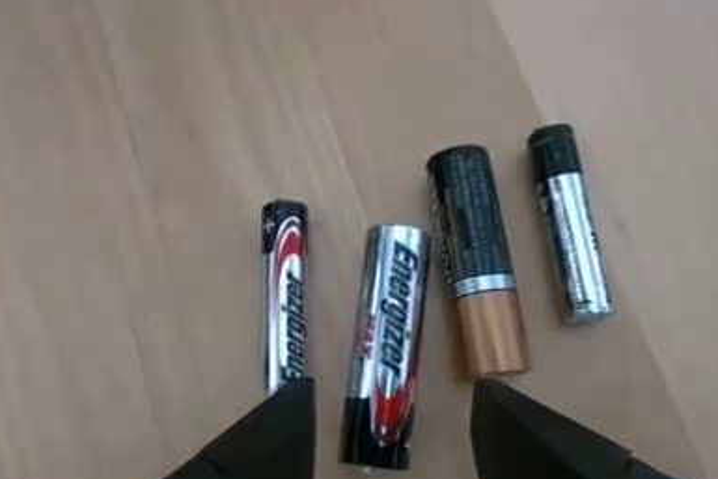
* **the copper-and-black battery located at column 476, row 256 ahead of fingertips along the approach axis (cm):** 2.0
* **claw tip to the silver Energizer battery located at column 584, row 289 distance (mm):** 45
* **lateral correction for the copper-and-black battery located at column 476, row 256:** right
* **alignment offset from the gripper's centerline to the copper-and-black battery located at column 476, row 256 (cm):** right by 1.7, then up by 2.0
